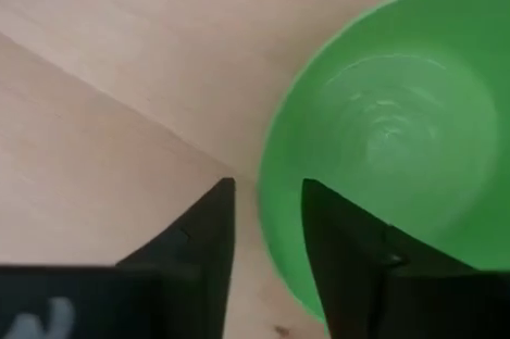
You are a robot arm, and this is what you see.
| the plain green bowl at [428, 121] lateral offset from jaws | Right 6.8 centimeters |
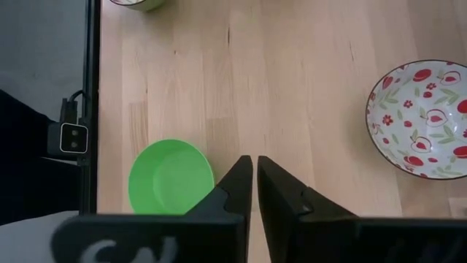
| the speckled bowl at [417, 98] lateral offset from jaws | Right 20.7 centimeters |
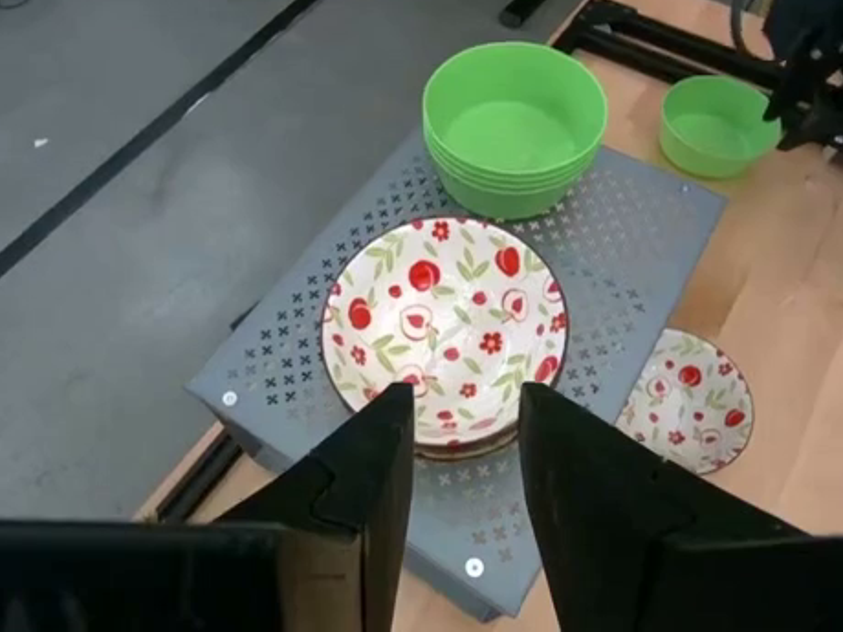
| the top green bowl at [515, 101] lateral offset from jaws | Right 6.9 centimeters |
